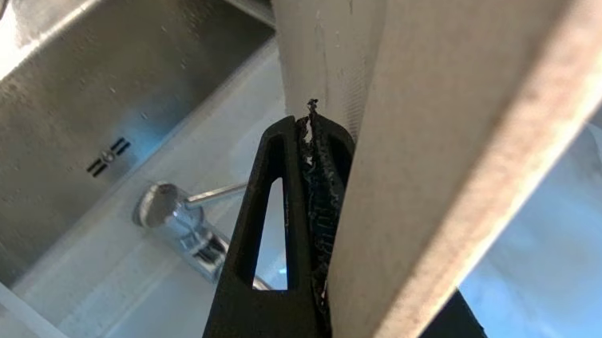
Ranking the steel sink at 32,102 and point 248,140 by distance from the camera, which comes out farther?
Point 248,140

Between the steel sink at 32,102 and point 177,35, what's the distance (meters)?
Approximately 0.182 meters

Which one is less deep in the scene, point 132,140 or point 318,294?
Point 318,294

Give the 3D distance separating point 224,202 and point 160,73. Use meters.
Approximately 0.173 meters

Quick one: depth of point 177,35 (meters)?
Approximately 0.606 meters

